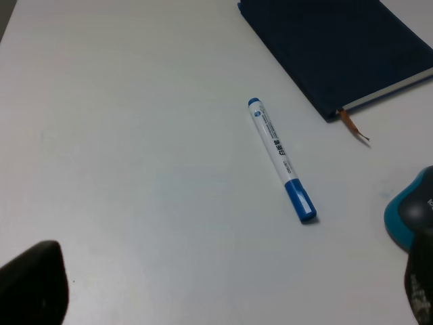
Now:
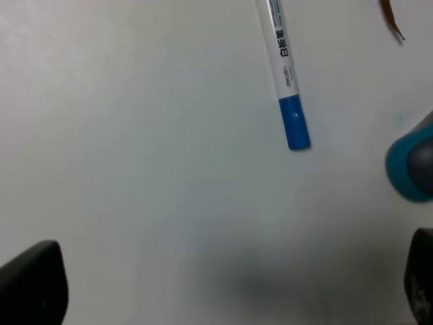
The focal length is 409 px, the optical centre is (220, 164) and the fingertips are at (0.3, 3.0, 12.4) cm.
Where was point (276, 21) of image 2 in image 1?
[272, 135]
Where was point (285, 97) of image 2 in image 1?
[288, 181]
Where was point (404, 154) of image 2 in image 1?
[397, 207]
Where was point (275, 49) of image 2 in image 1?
[274, 151]
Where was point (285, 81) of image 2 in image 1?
[286, 170]
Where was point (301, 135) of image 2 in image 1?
[307, 206]
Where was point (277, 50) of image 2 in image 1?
[276, 151]
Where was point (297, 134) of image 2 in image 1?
[304, 206]
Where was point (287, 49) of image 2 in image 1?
[284, 150]
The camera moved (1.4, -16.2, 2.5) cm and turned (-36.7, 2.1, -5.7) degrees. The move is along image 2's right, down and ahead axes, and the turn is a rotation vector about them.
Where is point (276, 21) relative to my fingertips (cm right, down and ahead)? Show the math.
Same point in image 1: (272, 135)
Lens distortion: small
Corrected for the turn = (272, 135) rotated by (36.7, -2.1, 5.7) degrees = (290, -179)
Parallax in y = -179 - 21 = -200 px
Pixels from centre = -179 - 164 = -343 px
Depth = (focal length * move down - pixels from centre * move ahead) / parallax = (409 * (-16.2) - (-343) * 2.5) / (-200) = (-6625.8 - (-857.5)) / (-200) = -5768.3 / (-200) = 28.8 cm
Right of the camera = (x - centre x) * depth / focal length = (276 - 220) * 28.8 / 409 = 3.9 cm
Down from the camera = (y - centre y) * depth / focal length = (21 - 164) * 28.8 / 409 = -10.1 cm
From the fingertips = (right, down, depth) - fingertips = (3.9, -10.1, 28.8) - (0.3, 3.0, 12.4) = (3.6, -13.1, 16.4) cm
Between the fingers? no
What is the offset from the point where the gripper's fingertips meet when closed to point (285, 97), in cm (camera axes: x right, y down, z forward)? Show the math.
Same point in image 1: (288, 181)
Lens distortion: small
Corrected for the turn = (288, 181) rotated by (36.7, -2.1, 5.7) degrees = (297, -106)
Parallax in y = -106 - 97 = -203 px
Pixels from centre = -106 - 164 = -270 px
Depth = (focal length * move down - pixels from centre * move ahead) / parallax = (409 * (-16.2) - (-270) * 2.5) / (-203) = (-6625.8 - (-675)) / (-203) = -5950.8 / (-203) = 29.3 cm
Right of the camera = (x - centre x) * depth / focal length = (285 - 220) * 29.3 / 409 = 4.7 cm
Down from the camera = (y - centre y) * depth / focal length = (97 - 164) * 29.3 / 409 = -4.8 cm
From the fingertips = (right, down, depth) - fingertips = (4.7, -4.8, 29.3) - (0.3, 3.0, 12.4) = (4.4, -7.8, 16.9) cm
Between the fingers? no
